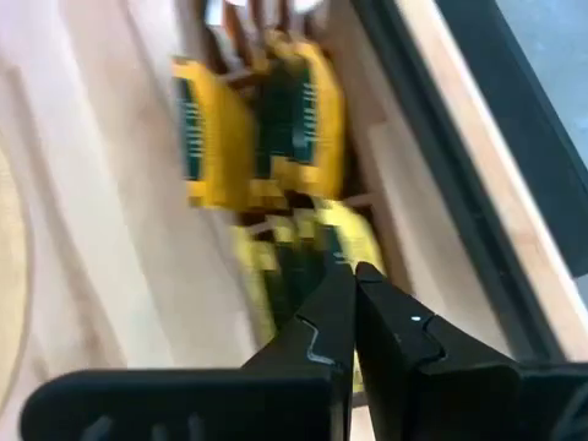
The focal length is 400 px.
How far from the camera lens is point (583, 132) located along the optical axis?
34.89 inches

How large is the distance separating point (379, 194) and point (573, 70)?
3.262 feet

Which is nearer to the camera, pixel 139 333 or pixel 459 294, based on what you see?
pixel 459 294

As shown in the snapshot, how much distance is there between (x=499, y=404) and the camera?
36 mm

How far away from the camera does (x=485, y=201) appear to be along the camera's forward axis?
0.620 ft

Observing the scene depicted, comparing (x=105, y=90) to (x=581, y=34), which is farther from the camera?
(x=581, y=34)

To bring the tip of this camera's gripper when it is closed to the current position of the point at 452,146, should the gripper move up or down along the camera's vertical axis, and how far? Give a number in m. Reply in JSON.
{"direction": "up", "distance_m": 0.055}

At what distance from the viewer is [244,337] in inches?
9.26

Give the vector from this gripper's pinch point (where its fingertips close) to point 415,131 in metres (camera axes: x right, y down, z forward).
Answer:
(0.044, -0.063, 0.092)

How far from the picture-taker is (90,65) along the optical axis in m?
0.278

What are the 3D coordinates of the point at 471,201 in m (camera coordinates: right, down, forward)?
(0.087, -0.009, 0.190)

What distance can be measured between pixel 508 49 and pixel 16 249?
590 millimetres

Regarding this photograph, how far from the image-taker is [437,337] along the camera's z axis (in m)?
0.065

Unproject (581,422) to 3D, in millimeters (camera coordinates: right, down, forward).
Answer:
(26, 18, 33)

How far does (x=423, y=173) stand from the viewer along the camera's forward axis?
21.6 centimetres

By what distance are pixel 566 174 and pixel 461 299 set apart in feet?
1.270

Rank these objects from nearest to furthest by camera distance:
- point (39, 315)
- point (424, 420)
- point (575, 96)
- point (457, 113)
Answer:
point (424, 420), point (457, 113), point (39, 315), point (575, 96)

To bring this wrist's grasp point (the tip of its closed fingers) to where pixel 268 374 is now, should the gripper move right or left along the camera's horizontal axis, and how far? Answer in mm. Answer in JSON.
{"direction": "left", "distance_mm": 20}

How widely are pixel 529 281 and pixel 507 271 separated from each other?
0.038 feet

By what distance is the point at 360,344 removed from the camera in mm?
91

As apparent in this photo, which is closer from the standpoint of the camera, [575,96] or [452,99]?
[452,99]

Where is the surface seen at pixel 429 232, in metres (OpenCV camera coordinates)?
(0.074, 0.006, 0.214)

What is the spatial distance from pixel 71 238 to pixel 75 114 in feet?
0.274

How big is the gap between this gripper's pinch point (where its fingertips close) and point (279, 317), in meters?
0.053

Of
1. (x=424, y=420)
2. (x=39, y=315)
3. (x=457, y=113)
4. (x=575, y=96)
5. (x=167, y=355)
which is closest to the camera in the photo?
(x=424, y=420)

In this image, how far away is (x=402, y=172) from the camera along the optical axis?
0.219 metres

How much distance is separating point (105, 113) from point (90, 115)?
0.012m
